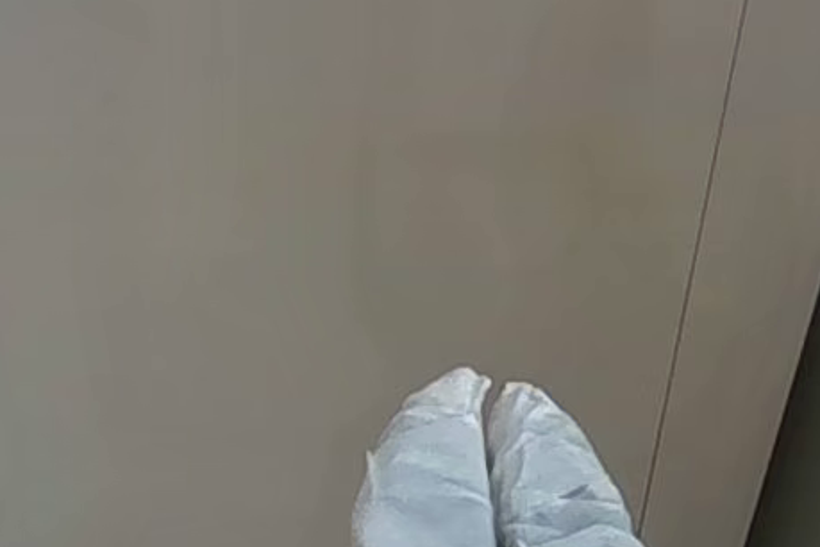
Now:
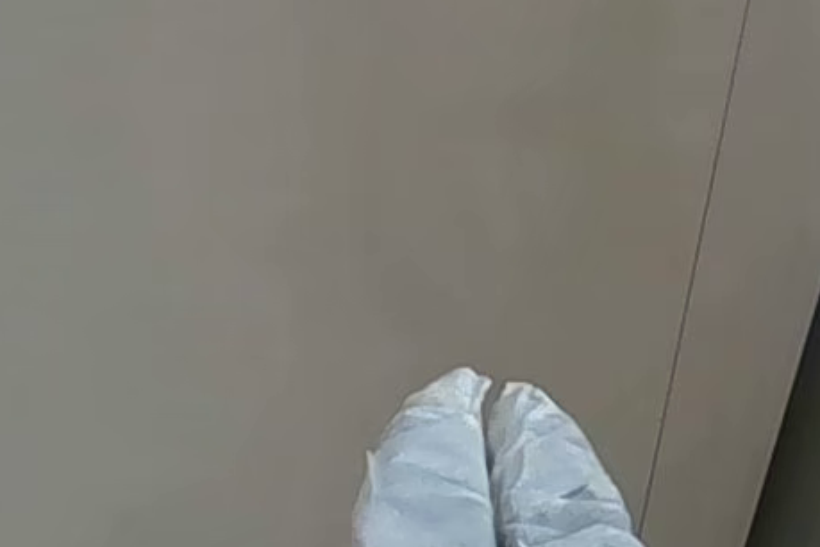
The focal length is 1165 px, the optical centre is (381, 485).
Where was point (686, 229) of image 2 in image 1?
[699, 163]
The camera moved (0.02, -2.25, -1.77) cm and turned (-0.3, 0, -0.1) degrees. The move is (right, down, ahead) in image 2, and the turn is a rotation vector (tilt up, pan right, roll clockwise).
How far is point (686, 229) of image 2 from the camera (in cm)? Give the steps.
In image 1: (699, 163)
Lens distortion: small
With the camera's turn undone = (699, 163) rotated by (0.3, 0, 0.1) degrees = (700, 157)
Shift in y = 157 − 229 = -72 px
Pixels from centre = 157 − 485 = -328 px
Depth = (focal length × move down − pixels from centre × move ahead) ÷ shift = (1165 × (-2.25) − (-328) × (-1.77)) ÷ (-72) = (-2621.25 − 580.56) ÷ (-72) = -3201.81 ÷ (-72) = 44.5 cm
